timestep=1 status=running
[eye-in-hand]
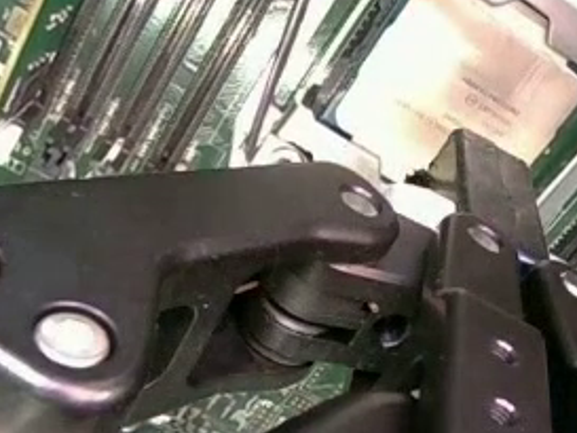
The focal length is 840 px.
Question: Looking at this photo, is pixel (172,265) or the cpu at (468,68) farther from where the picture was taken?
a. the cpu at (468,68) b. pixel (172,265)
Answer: a

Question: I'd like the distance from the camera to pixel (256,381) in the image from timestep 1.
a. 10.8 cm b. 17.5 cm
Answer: a

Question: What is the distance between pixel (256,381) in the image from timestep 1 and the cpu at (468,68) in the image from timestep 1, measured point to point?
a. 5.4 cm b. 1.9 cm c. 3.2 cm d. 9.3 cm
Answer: d

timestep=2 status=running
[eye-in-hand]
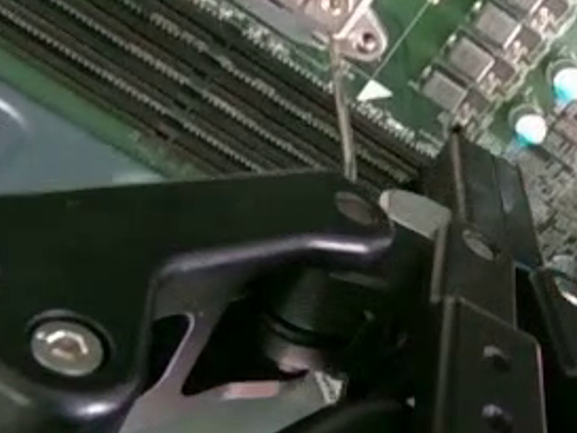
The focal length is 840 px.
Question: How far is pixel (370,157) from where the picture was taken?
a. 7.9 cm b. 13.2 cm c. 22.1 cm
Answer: c

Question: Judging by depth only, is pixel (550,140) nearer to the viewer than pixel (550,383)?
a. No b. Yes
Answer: a

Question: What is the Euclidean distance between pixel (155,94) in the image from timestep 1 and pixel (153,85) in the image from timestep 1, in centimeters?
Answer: 0.2 cm

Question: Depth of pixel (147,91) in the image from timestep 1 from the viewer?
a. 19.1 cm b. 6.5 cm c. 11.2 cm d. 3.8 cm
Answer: a

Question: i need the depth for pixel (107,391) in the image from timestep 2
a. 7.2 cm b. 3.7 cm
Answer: a

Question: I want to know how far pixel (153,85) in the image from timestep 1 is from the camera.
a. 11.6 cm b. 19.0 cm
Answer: b

